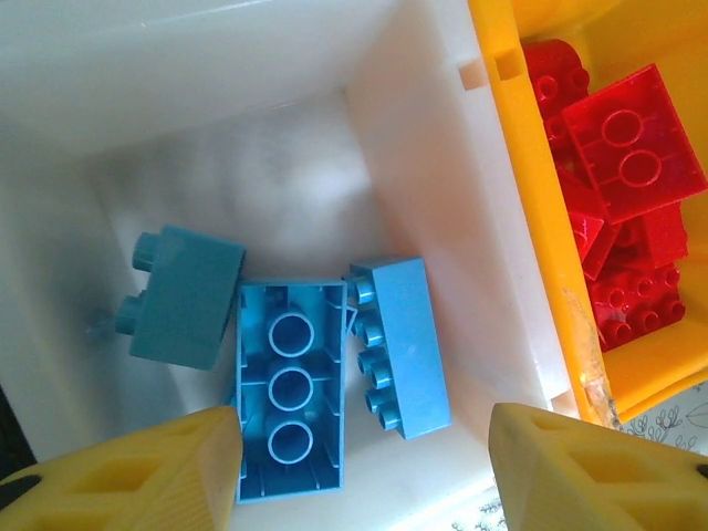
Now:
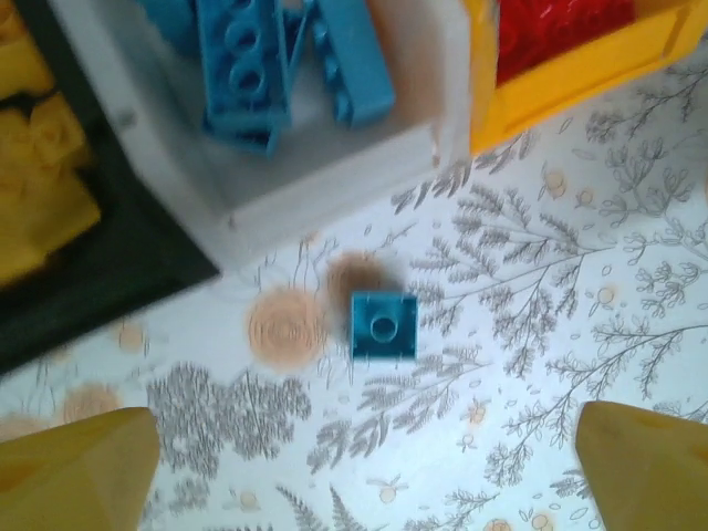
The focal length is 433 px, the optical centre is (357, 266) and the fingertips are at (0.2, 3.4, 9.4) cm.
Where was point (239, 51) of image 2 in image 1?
[288, 407]
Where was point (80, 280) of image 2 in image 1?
out of view
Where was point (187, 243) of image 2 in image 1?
out of view
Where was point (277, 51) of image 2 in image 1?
[336, 411]
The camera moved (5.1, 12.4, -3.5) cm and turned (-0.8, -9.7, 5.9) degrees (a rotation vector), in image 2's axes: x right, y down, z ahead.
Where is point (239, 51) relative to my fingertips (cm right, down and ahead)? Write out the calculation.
Match in image 1: (288, 407)
Lens distortion: small
Corrected for the turn = (288, 407) rotated by (0.8, 9.7, -5.9) degrees = (376, 402)
Shift in y = 402 - 51 = 351 px
Pixels from centre = 402 - 266 = 136 px
Depth = (focal length * move down - pixels from centre * move ahead) / shift = (433 * 12.4 - 136 * (-3.5)) / 351 = (5369.2 - (-476)) / 351 = 5845.2 / 351 = 16.7 cm
Right of the camera = (x - centre x) * depth / focal length = (239 - 357) * 16.7 / 433 = -4.6 cm
Down from the camera = (y - centre y) * depth / focal length = (51 - 266) * 16.7 / 433 = -8.3 cm
From the fingertips = (right, down, depth) - fingertips = (-4.6, -8.3, 16.7) - (0.2, 3.4, 9.4) = (-4.8, -11.7, 7.3) cm
Between the fingers? no
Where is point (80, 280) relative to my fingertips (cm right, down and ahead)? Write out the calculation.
Match in image 1: out of view, so can't triangulate
Depth ≈ 17.2 cm
Right of the camera ≈ -11.2 cm
Down from the camera ≈ 0.6 cm
From the fingertips = (right, down, depth) - fingertips = (-11.2, 0.6, 17.2) - (0.2, 3.4, 9.4) = (-11.4, -2.8, 7.8) cm
Between the fingers? no
